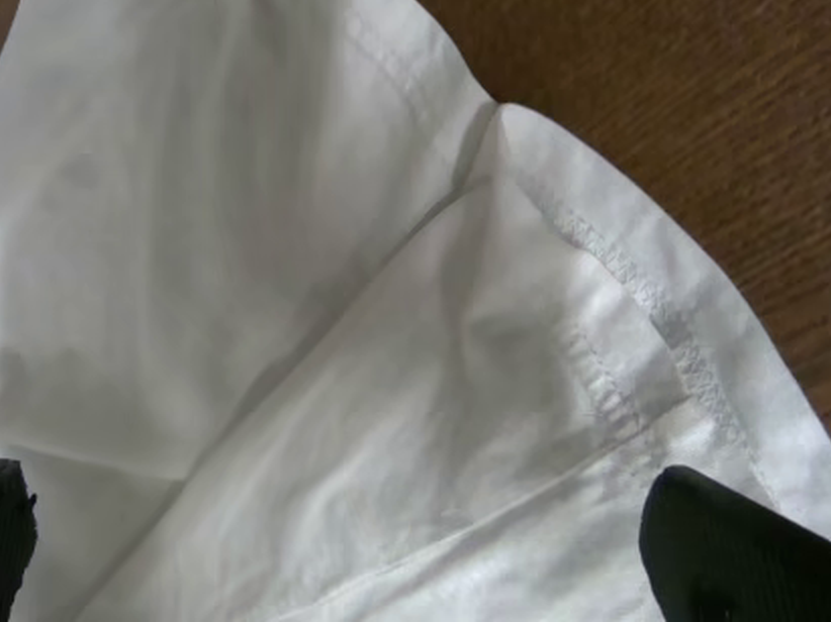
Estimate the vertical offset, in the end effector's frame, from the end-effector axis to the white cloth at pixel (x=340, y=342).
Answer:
35 mm down
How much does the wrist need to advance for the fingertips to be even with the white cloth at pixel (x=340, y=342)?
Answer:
99 mm
